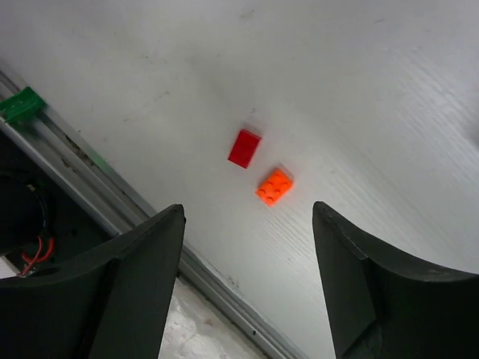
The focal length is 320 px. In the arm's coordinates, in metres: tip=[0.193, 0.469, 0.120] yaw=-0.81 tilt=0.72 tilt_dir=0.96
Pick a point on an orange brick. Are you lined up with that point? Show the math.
Orange brick: pixel (278, 183)
Where the gripper would land, going straight down: (271, 176)
Offset right in the picture ~ 0.004 m
Offset up in the picture ~ -0.006 m
Picture right, in the arm's axes = (cos(yaw), sin(yaw)) = (cos(-0.81), sin(-0.81)) = (0.689, -0.724)
Picture up, in the arm's axes = (-sin(yaw), cos(yaw)) = (0.724, 0.689)
Move = offset right * picture right + offset up * picture up = 0.004 * (0.689, -0.724) + (-0.006) * (0.724, 0.689) = (-0.002, -0.007) m
New position = tip + move = (0.193, 0.469) + (-0.002, -0.007) = (0.191, 0.462) m
Length of the move = sqrt((-0.002)**2 + (-0.007)**2) = 0.007 m
Lined up (within 0.02 m)? 0.007 < 0.02, so yes
